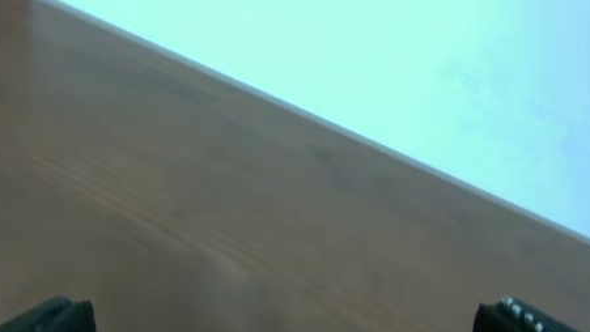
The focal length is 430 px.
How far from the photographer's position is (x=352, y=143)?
0.60 meters

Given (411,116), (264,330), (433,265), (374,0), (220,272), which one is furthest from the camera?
(411,116)

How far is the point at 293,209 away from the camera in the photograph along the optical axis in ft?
1.43

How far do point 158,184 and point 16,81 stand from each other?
0.20 m

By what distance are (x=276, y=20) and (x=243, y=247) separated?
350 mm

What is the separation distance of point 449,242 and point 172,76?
1.350 feet

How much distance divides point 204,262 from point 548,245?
474 millimetres

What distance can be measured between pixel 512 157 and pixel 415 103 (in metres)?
0.16

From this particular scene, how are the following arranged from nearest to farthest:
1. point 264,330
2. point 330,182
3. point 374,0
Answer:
1. point 264,330
2. point 330,182
3. point 374,0

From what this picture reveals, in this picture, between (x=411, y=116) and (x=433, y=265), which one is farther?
(x=411, y=116)

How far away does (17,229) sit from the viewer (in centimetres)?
30.1

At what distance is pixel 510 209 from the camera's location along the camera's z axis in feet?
2.02

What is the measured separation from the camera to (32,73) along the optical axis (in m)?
0.47

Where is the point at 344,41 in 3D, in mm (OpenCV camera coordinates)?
(67, -169, 580)

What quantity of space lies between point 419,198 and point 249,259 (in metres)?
0.28

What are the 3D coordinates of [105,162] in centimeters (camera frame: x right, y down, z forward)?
(-17.6, -0.3, 39.0)

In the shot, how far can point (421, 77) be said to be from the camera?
58.1 centimetres

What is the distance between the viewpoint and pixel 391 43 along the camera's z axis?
56.9 cm

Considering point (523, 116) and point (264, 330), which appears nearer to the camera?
point (264, 330)

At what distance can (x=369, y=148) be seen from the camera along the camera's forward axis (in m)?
0.61

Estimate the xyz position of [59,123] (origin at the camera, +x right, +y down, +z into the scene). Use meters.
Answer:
(-0.232, -0.042, 0.412)

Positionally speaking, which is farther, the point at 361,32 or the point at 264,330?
the point at 361,32

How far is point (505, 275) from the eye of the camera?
0.48 m
